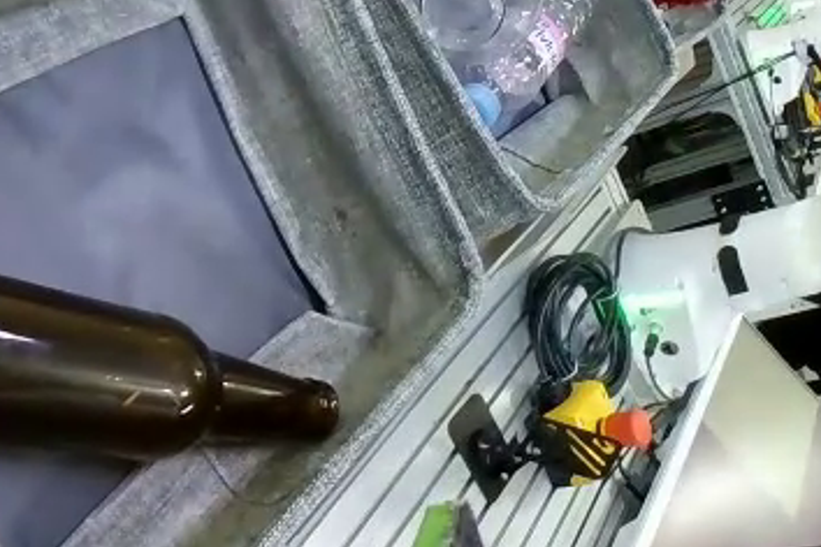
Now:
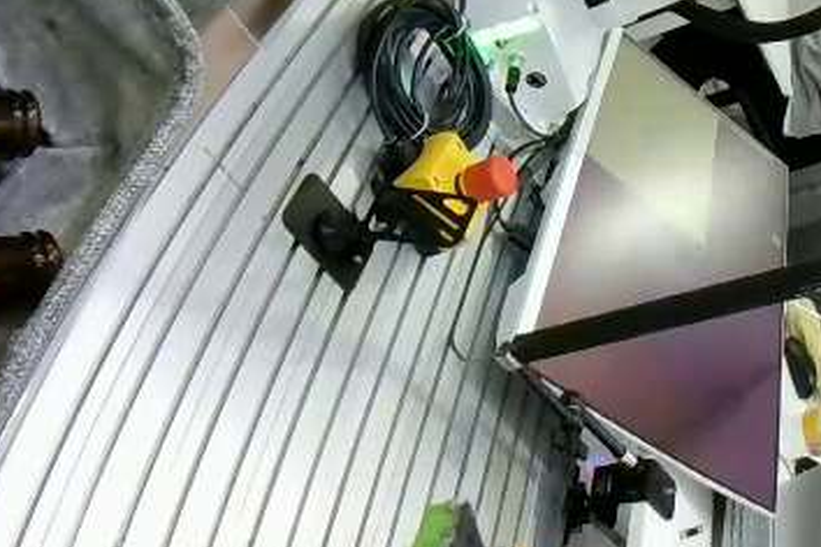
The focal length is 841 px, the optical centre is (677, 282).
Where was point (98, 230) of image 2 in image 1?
[399, 393]
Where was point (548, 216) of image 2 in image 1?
[664, 469]
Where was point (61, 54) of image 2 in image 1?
[343, 241]
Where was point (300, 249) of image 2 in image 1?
[458, 456]
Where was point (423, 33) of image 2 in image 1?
[581, 290]
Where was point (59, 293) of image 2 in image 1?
[366, 431]
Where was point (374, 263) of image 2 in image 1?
[515, 482]
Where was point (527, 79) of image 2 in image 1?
[662, 347]
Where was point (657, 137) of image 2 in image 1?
[764, 417]
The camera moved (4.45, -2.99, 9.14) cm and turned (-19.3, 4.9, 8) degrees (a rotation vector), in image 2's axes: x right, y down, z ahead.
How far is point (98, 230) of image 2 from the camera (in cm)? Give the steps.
Match in image 1: (399, 393)
Lens distortion: too large to triangulate
Estimated depth ≈ 22.5 cm
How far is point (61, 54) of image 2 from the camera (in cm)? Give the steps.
Match in image 1: (343, 241)
Lens distortion: too large to triangulate
Estimated depth ≈ 27.3 cm
